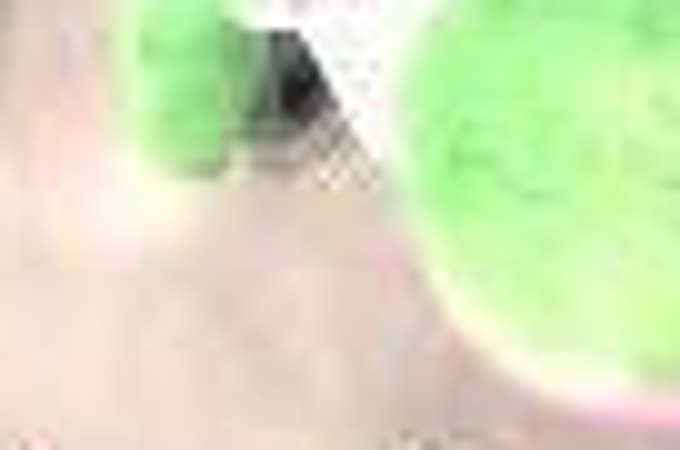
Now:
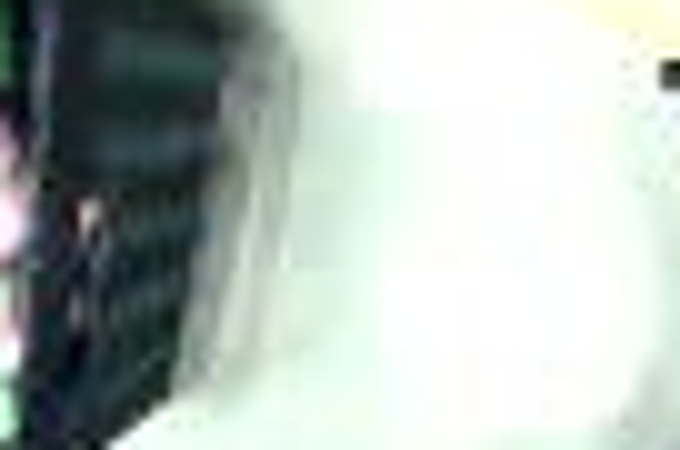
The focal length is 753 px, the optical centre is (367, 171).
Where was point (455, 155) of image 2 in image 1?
out of view
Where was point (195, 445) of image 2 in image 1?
out of view
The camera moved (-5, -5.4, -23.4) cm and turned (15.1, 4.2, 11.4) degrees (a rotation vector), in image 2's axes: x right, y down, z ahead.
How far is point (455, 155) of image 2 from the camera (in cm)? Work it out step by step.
Match in image 1: out of view, so can't triangulate
Depth by eye ≈ 35.0 cm
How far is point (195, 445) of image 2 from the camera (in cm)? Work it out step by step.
Match in image 1: out of view, so can't triangulate
Depth by eye ≈ 44.1 cm
